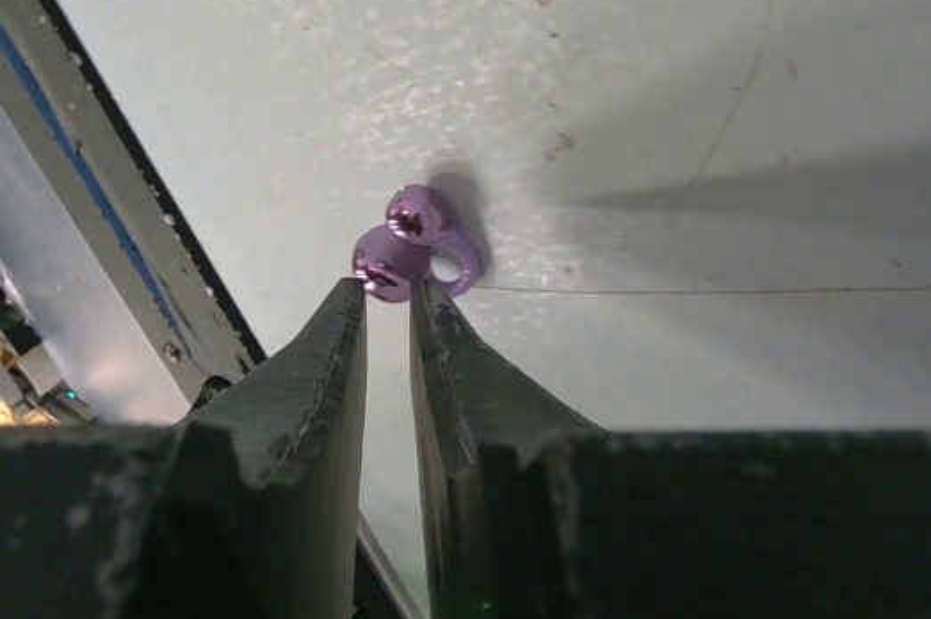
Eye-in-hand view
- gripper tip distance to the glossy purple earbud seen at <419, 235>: 1.7 cm
